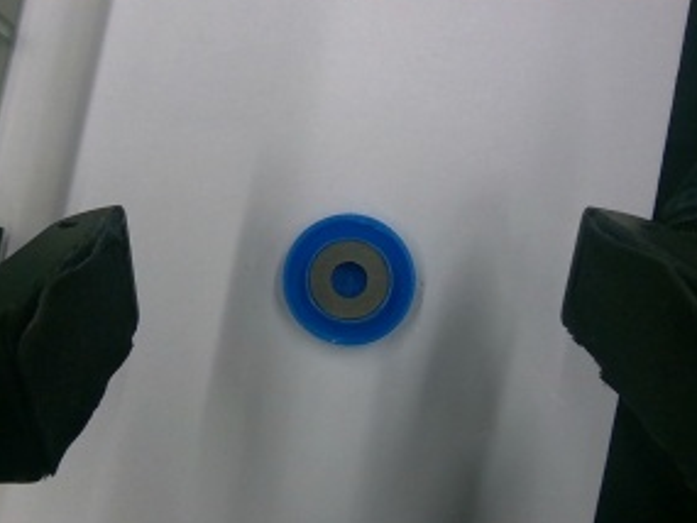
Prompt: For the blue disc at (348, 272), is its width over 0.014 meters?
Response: yep

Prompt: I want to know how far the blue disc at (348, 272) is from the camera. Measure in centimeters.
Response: 12.2

